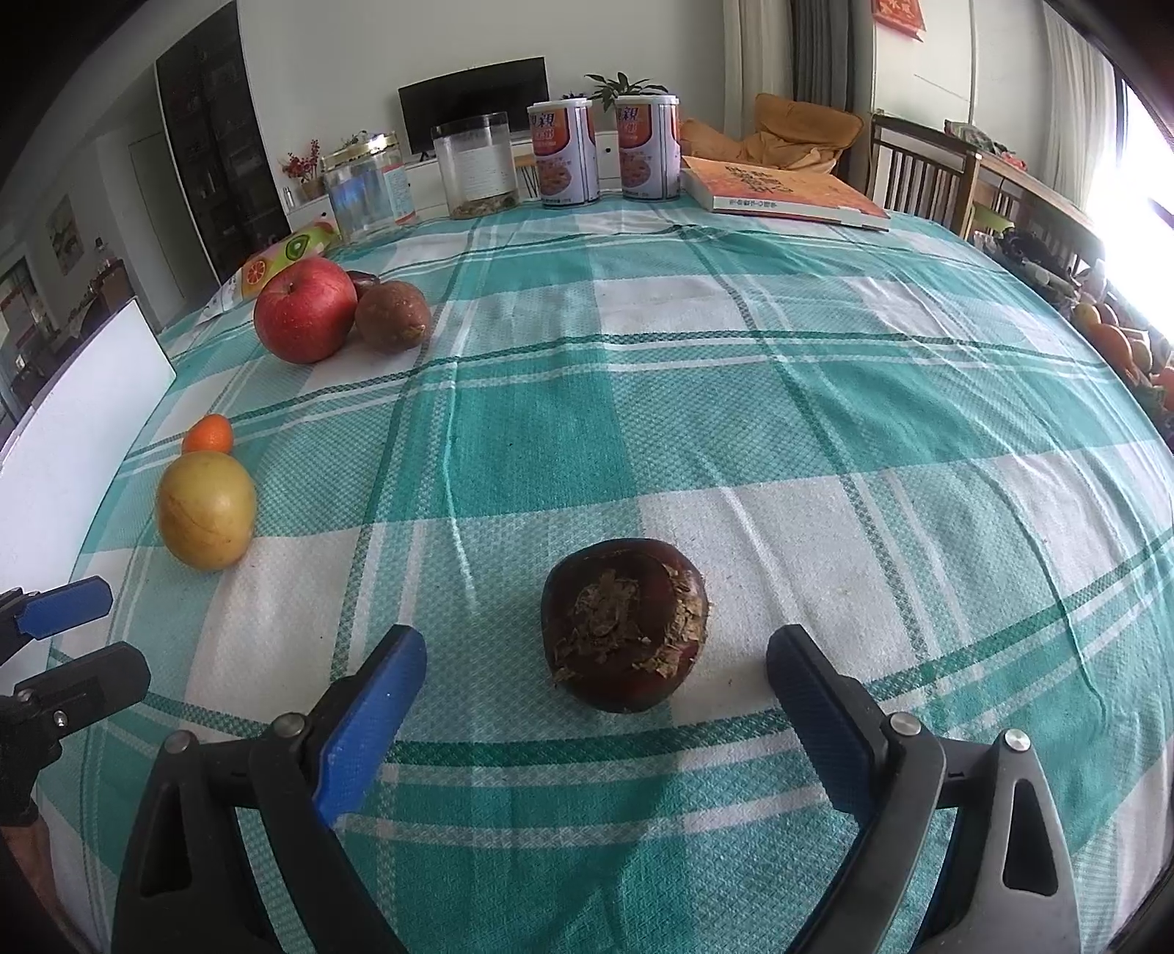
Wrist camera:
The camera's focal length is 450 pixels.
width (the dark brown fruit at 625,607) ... 0.038 metres
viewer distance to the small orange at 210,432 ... 0.170 metres
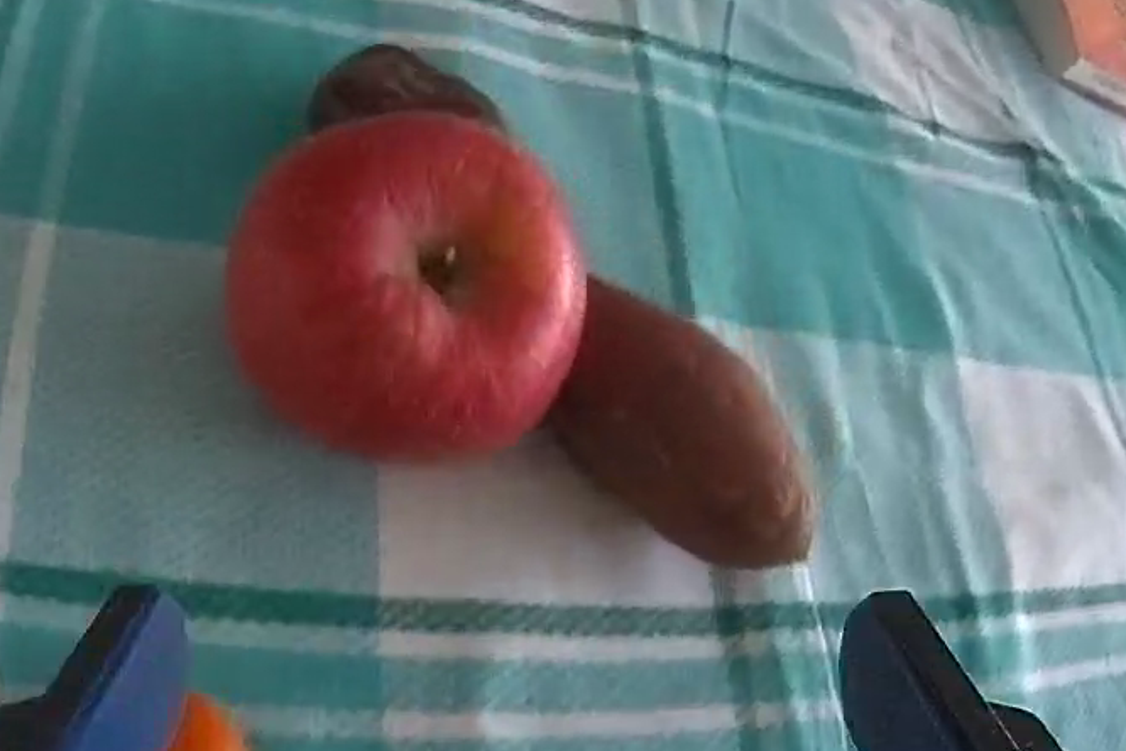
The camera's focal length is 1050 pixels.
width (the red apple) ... 0.063 metres
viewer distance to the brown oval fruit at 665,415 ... 0.208 metres
